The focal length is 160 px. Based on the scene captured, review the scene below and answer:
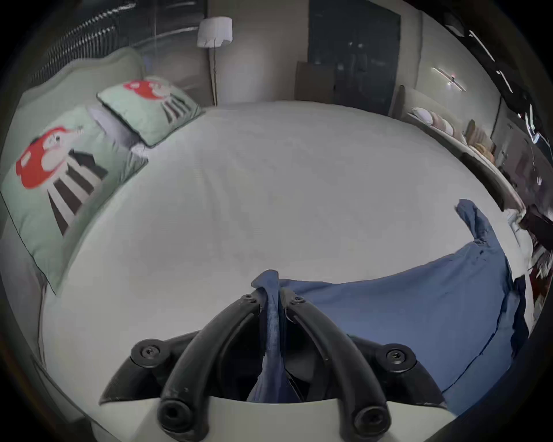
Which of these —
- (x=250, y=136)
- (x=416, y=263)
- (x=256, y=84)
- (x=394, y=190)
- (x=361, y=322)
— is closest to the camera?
(x=361, y=322)

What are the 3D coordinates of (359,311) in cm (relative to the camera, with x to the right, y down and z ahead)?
(7.7, 8.5, 12.6)

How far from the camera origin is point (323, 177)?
264 mm

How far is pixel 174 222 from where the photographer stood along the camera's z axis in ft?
0.669

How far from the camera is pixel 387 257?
0.165 metres

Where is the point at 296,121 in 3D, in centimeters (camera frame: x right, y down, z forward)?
(6.8, -34.3, 49.6)

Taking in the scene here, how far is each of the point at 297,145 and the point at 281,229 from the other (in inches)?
9.66

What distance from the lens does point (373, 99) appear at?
182.8cm

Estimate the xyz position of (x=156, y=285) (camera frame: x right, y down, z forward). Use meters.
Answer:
(-0.138, 0.075, 0.145)

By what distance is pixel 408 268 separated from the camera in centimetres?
15.3

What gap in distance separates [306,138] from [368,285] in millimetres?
366

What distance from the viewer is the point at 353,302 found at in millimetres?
132

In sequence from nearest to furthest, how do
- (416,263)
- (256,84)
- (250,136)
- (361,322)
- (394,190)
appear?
(361,322) < (416,263) < (394,190) < (250,136) < (256,84)

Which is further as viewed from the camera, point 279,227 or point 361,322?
point 279,227

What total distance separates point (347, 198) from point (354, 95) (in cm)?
270.7

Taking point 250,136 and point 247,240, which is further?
point 250,136

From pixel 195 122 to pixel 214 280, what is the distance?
2.323 feet

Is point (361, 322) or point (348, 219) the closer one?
point (361, 322)

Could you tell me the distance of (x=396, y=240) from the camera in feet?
0.591

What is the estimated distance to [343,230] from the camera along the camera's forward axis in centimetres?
19.3

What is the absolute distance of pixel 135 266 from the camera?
15.7cm

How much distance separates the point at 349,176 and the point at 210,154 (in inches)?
11.74

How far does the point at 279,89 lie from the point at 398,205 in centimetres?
242.3
